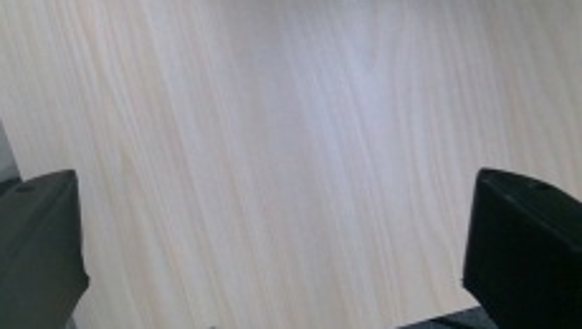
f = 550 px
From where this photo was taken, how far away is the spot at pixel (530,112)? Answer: 39.1 cm.
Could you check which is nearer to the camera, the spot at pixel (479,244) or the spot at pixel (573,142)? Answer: The spot at pixel (479,244).
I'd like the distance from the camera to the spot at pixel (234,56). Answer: 35.0 cm.
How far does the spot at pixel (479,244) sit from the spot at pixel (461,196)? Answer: 31.2 cm.
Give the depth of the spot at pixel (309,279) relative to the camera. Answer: 39.6 cm.
